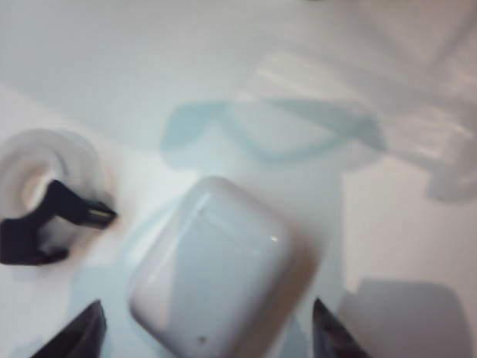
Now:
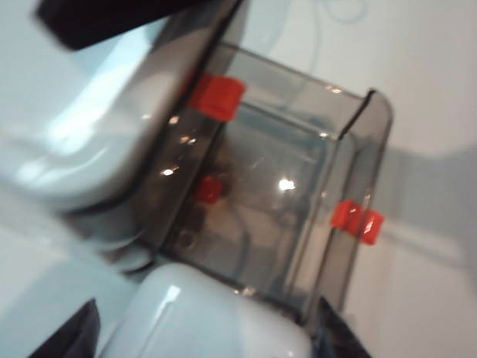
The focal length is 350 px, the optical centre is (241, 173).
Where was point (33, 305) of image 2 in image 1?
[173, 32]
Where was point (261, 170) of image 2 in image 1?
out of view
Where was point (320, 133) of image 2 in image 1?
out of view
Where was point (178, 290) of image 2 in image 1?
moved
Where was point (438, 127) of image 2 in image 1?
out of view
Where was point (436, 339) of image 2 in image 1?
out of view
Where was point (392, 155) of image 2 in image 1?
out of view
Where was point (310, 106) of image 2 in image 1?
out of view
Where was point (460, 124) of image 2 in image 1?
out of view
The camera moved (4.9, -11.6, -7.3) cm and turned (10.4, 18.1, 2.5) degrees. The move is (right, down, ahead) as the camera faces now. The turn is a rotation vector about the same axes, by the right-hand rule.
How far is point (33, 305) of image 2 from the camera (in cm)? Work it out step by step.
In image 1: (173, 32)
Lens distortion: small
With the camera's turn undone = (173, 32) rotated by (-10.4, -18.1, -2.5) degrees = (49, 95)
Parallax in y = 95 - 305 = -210 px
Pixels from centre = 95 - 173 = -78 px
Depth = (focal length * move down - pixels from centre * move ahead) / parallax = (350 * (-11.6) - (-78) * (-7.3)) / (-210) = (-4060 - 569.4) / (-210) = -4629.4 / (-210) = 22.0 cm
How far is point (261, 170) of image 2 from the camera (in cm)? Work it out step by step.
In image 1: out of view, so can't triangulate
Depth by eye ≈ 27.7 cm
